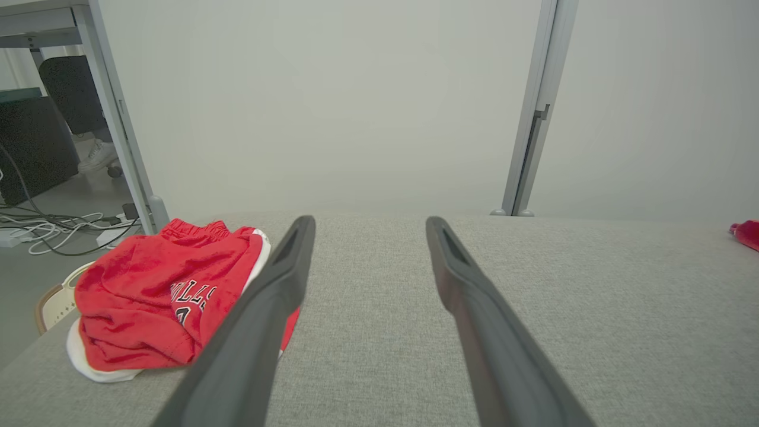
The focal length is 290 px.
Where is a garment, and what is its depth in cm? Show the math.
Position in the image: (156, 292)
Edges: (92, 379), (206, 226)
Apparent span = √((206 - 92)² + (379 - 226)²) = 191 px
Physical span ≈ 18.5 cm
Distance = focal length · physical span / apparent span = 290 · 18.5 / 191 = 28.1 cm
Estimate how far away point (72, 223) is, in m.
1.20
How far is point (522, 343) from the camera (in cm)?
6.1
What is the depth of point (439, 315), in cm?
26.2
